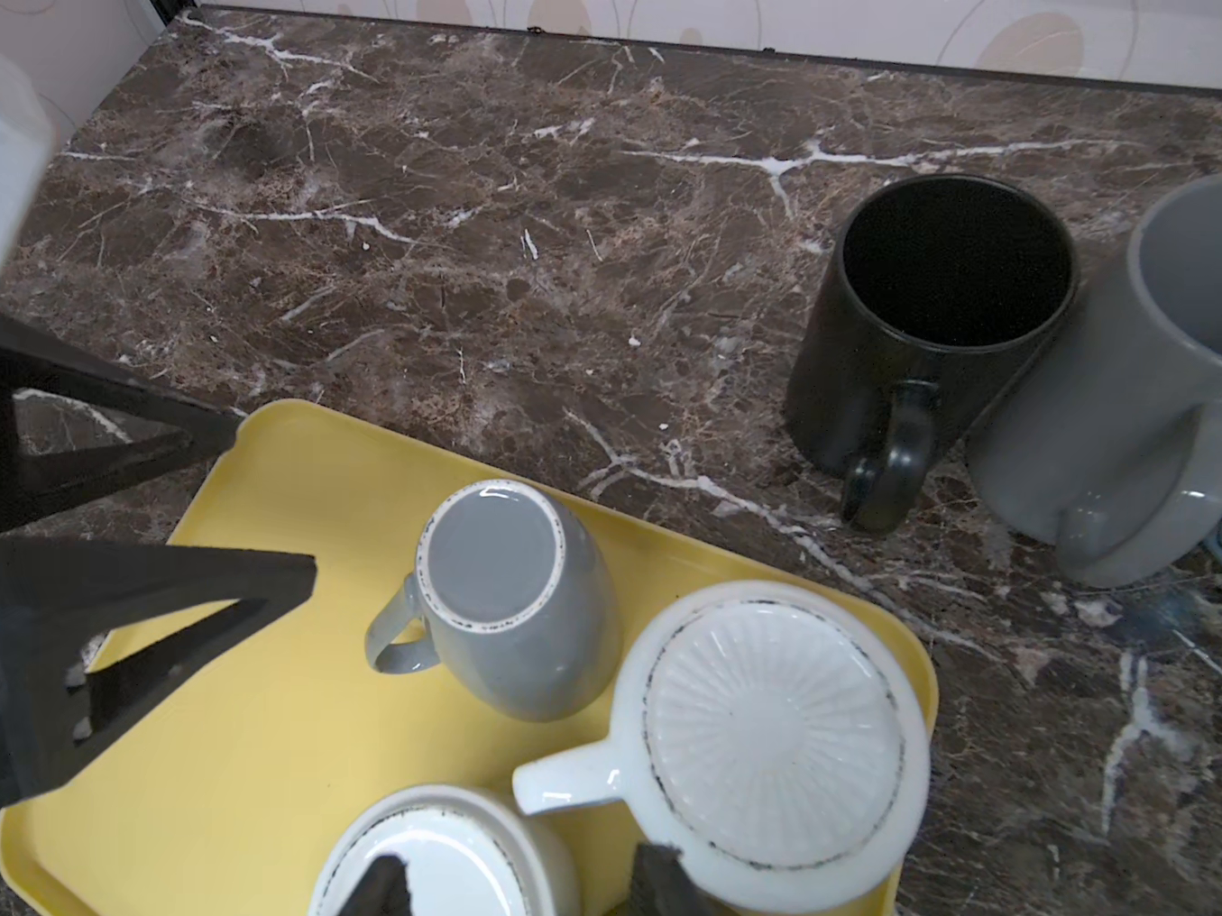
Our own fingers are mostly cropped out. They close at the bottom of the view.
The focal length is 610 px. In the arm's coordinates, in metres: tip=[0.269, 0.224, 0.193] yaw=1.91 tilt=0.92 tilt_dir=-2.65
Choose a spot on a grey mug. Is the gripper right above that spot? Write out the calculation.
Grey mug: pixel (1199, 295)
Where the gripper would land: (600, 855)
Offset right in the picture: about 0.234 m
Offset up in the picture: about 0.172 m
Picture right, in the arm's axes = (cos(yaw), sin(yaw)) = (cos(1.91), sin(1.91)) = (-0.333, 0.943)
Picture up, in the arm's axes = (-sin(yaw), cos(yaw)) = (-0.943, -0.333)
Move = offset right * picture right + offset up * picture up = 0.234 * (-0.333, 0.943) + 0.172 * (-0.943, -0.333) = (-0.240, 0.163) m
New position = tip + move = (0.269, 0.224) + (-0.240, 0.163) = (0.029, 0.387) m
Distance to move = sqrt((-0.240)^2 + 0.163^2) = 0.290 m
Lined up (within 0.02 m)? 0.290 >= 0.02, so no
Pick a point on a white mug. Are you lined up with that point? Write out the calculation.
White mug: pixel (766, 749)
Where the gripper would land: (600, 855)
Offset right in the picture: about 0.058 m
Offset up in the picture: about 0.028 m
Picture right, in the arm's axes = (cos(yaw), sin(yaw)) = (cos(1.91), sin(1.91)) = (-0.333, 0.943)
Picture up, in the arm's axes = (-sin(yaw), cos(yaw)) = (-0.943, -0.333)
Move = offset right * picture right + offset up * picture up = 0.058 * (-0.333, 0.943) + 0.028 * (-0.943, -0.333) = (-0.046, 0.045) m
New position = tip + move = (0.269, 0.224) + (-0.046, 0.045) = (0.223, 0.269) m
Distance to move = sqrt((-0.046)^2 + 0.045^2) = 0.064 m
Lined up (within 0.02 m)? 0.064 >= 0.02, so no
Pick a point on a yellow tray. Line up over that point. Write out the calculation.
Yellow tray: pixel (170, 858)
Where the gripper would land: (600, 855)
Offset right in the picture: about -0.203 m
Offset up in the picture: about -0.002 m
Picture right, in the arm's axes = (cos(yaw), sin(yaw)) = (cos(1.91), sin(1.91)) = (-0.333, 0.943)
Picture up, in the arm's axes = (-sin(yaw), cos(yaw)) = (-0.943, -0.333)
Move = offset right * picture right + offset up * picture up = -0.203 * (-0.333, 0.943) + (-0.002) * (-0.943, -0.333) = (0.069, -0.191) m
New position = tip + move = (0.269, 0.224) + (0.069, -0.191) = (0.338, 0.033) m
Distance to move = sqrt(0.069^2 + (-0.191)^2) = 0.203 m
Lined up already (within 0.02 m)? 0.203 >= 0.02, so no
